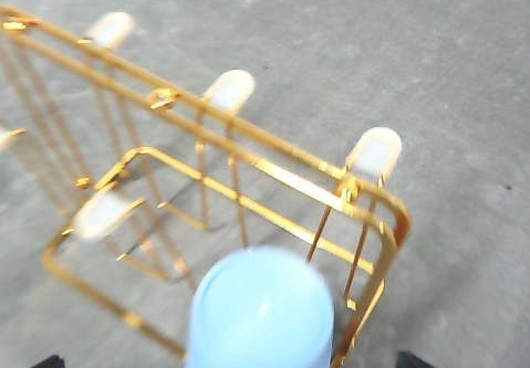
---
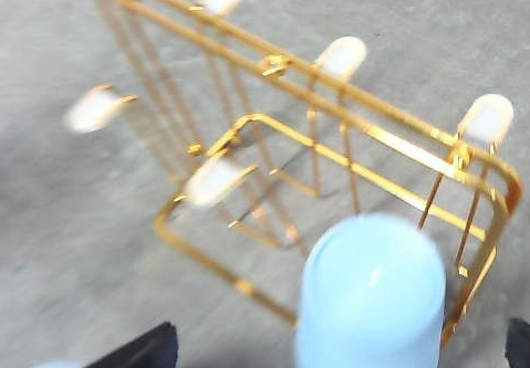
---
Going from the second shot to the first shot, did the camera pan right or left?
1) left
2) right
2

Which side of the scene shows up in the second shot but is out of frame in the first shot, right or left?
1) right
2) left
2

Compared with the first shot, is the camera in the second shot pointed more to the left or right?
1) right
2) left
2

